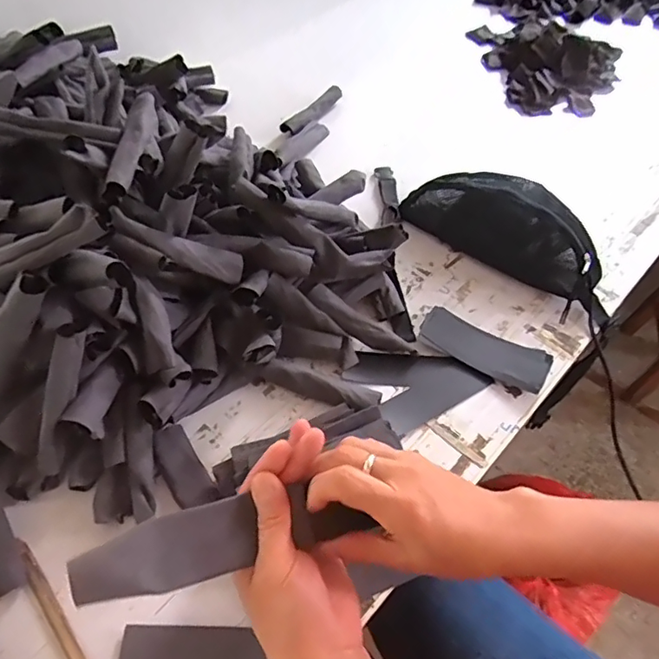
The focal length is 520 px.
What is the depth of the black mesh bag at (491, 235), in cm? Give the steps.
Opposite edges: (411, 192), (599, 283)
True size ≈ 28.9 cm
Size in pixels = √((599 − 411)² + (283 − 192)²) = 209 px
Distance = focal length × true size ÷ size in pixels = 520 × 28.9 ÷ 209 = 71.9 cm
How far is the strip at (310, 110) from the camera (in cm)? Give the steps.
Opposite edges: (283, 133), (341, 89)
True size ≈ 12.7 cm
Size in pixels = √((341 − 283)² + (133 − 89)²) = 73 px
Distance = focal length × true size ÷ size in pixels = 520 × 12.7 ÷ 73 = 90.5 cm
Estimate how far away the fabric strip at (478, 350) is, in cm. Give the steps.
Opposite edges: (420, 325), (546, 378)
True size ≈ 16.7 cm
Size in pixels = √((546 − 420)² + (378 − 325)²) = 137 px
Distance = focal length × true size ÷ size in pixels = 520 × 16.7 ÷ 137 = 63.4 cm
